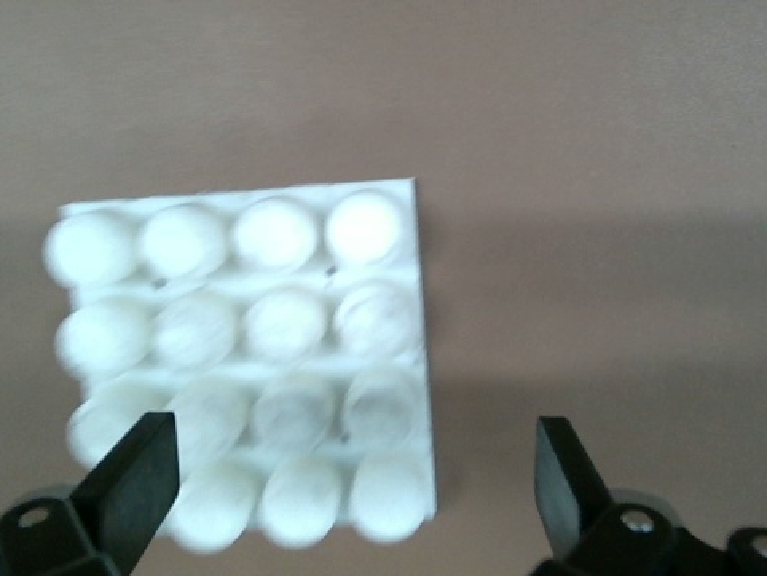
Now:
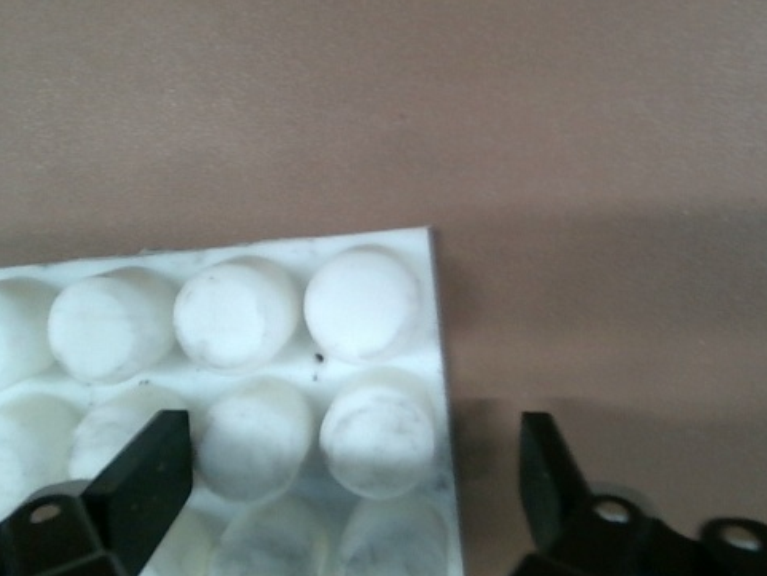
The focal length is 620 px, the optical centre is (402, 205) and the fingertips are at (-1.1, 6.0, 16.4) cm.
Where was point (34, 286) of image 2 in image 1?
[123, 214]
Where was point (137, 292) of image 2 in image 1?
[206, 218]
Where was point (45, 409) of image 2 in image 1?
[133, 303]
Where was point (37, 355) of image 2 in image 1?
[129, 263]
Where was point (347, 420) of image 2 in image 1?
[354, 308]
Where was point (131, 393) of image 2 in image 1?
[198, 291]
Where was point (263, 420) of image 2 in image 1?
[295, 309]
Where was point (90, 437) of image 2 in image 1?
[170, 320]
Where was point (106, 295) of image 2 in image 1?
[184, 219]
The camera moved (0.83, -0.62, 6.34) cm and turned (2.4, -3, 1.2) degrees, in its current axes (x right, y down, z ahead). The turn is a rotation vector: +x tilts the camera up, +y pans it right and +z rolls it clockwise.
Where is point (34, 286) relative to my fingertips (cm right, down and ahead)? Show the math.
Same point in image 1: (123, 214)
Lens distortion: small
With the camera's turn undone = (123, 214) rotated by (-2.4, 3, -1.2) degrees = (161, 245)
Parallax in x = 161 - 34 = 127 px
Pixels from centre = 161 - 402 = -241 px
Depth = (focal length · move right - pixels from centre · move ahead) / parallax = (620 · 0.83 - (-241) · 6.34) / 127 = (514.6 - (-1527.94)) / 127 = 2042.54 / 127 = 16.1 cm
Right of the camera = (x - centre x) · depth / focal length = (34 - 402) · 16.1 / 620 = -9.6 cm
Down from the camera = (y - centre y) · depth / focal length = (286 - 205) · 16.1 / 620 = 2.1 cm
From the fingertips = (right, down, depth) - fingertips = (-9.6, 2.1, 16.1) - (-1.1, 6.0, 16.4) = (-8.5, -3.9, -0.3) cm
Between the fingers? no
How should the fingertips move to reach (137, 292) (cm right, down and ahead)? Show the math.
Same point in image 1: (206, 218)
Lens distortion: small
With the camera's turn undone = (206, 218) rotated by (-2.4, 3, -1.2) degrees = (241, 247)
Parallax in x = 241 - 137 = 104 px
Pixels from centre = 241 - 402 = -161 px
Depth = (focal length · move right - pixels from centre · move ahead) / parallax = (620 · 0.83 - (-161) · 6.34) / 104 = (514.6 - (-1020.74)) / 104 = 1535.34 / 104 = 14.8 cm
Right of the camera = (x - centre x) · depth / focal length = (137 - 402) · 14.8 / 620 = -6.3 cm
Down from the camera = (y - centre y) · depth / focal length = (292 - 205) · 14.8 / 620 = 2.1 cm
From the fingertips = (right, down, depth) - fingertips = (-6.3, 2.1, 14.8) - (-1.1, 6.0, 16.4) = (-5.2, -3.9, -1.6) cm
Between the fingers? no
